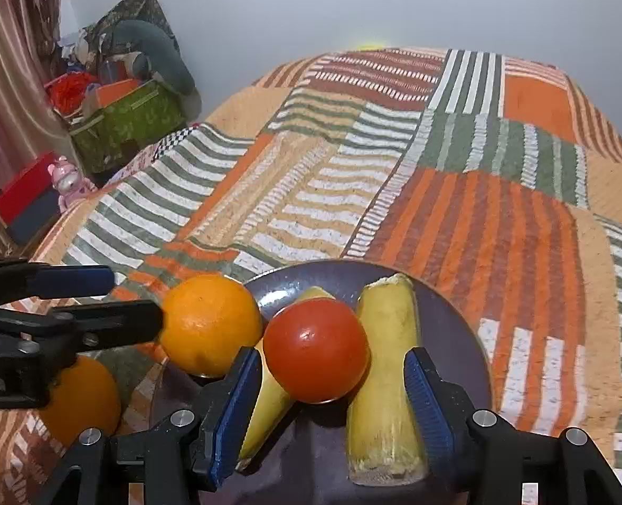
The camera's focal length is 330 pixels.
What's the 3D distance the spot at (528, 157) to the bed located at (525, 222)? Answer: around 11.9cm
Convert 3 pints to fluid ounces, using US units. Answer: Three US pints equal 48 US fluid ounces.
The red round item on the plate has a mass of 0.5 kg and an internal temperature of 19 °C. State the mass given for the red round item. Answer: 0.5 kg
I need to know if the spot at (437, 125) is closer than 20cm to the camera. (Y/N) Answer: N
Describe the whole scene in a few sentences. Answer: A dark round plate holding a red tomato-like ball and yellow, elongated pieces of food sits on a patchwork-patterned cloth, with two orange round fruits at the left. Black gripper fingers reach in from the bottom, and more black gripper parts show at the left edge. In the background are a plain pale wall, a pink toy figure and a pile of assorted items including a green container.
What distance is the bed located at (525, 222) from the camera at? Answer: around 22.8cm
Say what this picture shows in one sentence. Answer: It shows a black gripper reaching around a round red item on a dark plate with yellow pieces of food, all on a striped patchwork cloth.
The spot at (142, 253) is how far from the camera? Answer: around 31.2cm
